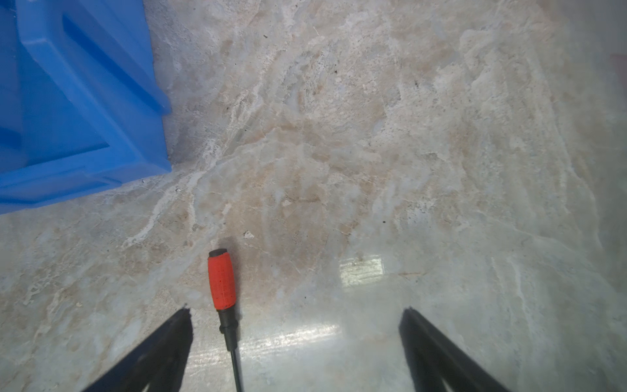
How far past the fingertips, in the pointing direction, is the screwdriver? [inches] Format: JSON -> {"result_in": 3}
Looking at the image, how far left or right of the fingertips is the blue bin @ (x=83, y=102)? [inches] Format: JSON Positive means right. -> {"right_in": -4}
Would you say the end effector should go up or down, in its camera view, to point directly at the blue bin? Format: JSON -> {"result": "up"}
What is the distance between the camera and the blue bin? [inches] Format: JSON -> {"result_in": 4}
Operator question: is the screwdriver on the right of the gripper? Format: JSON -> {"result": false}
